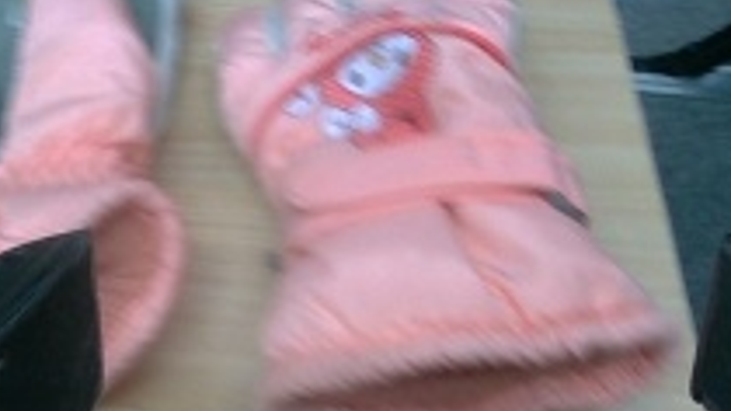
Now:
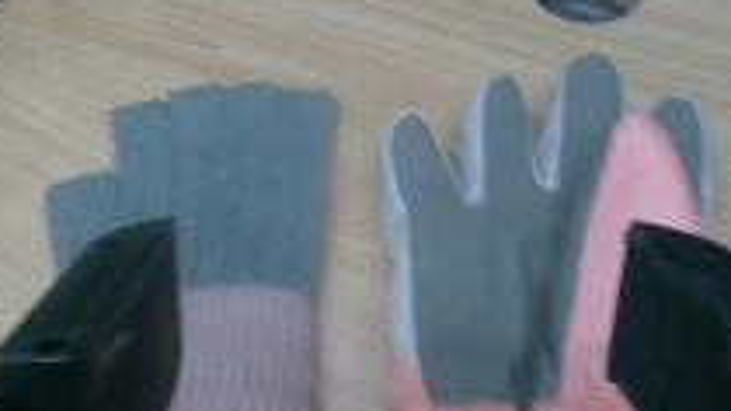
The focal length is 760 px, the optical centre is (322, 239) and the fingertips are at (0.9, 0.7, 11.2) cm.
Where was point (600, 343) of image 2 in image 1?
[37, 111]
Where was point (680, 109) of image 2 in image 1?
out of view
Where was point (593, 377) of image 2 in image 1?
[30, 135]
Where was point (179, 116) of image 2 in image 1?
out of view
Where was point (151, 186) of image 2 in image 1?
out of view
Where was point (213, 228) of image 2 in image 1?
out of view
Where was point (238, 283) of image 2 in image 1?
out of view
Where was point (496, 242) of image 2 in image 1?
out of view
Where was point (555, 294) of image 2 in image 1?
[5, 92]
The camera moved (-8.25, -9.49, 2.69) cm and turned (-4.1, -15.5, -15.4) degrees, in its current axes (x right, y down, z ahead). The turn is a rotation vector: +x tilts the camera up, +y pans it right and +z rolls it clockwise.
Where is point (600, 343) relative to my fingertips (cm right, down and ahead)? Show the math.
Match in image 1: (37, 111)
Lens distortion: small
Without the rotation = (37, 111) rotated by (4.1, 15.5, 15.4) degrees = (298, 21)
Parallax in y = 21 − 343 = -322 px
Pixels from centre = 21 − 239 = -218 px
Depth = (focal length × move down − pixels from centre × move ahead) ÷ parallax = (760 × (-9.49) − (-218) × 2.69) ÷ (-322) = (-7212.4 − (-586.42)) ÷ (-322) = -6625.98 ÷ (-322) = 20.6 cm
Right of the camera = (x − centre x) × depth ÷ focal length = (600 − 322) × 20.6 ÷ 760 = 7.5 cm
Down from the camera = (y − centre y) × depth ÷ focal length = (343 − 239) × 20.6 ÷ 760 = 2.8 cm
From the fingertips = (right, down, depth) − fingertips = (7.5, 2.8, 20.6) − (0.9, 0.7, 11.2) = (6.6, 2.1, 9.4) cm
Would closing now pinch that exact spot? no
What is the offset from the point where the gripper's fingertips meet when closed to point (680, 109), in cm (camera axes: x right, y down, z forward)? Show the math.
Match in image 1: out of view, so can't triangulate
Depth ≈ 26.8 cm
Right of the camera = (x − centre x) × depth ÷ focal length = (680 − 322) × 26.8 ÷ 760 = 12.6 cm
Down from the camera = (y − centre y) × depth ÷ focal length = (109 − 239) × 26.8 ÷ 760 = -4.6 cm
From the fingertips = (right, down, depth) − fingertips = (12.6, -4.6, 26.8) − (0.9, 0.7, 11.2) = (11.7, -5.3, 15.6) cm
Would closing now pinch that exact spot? no
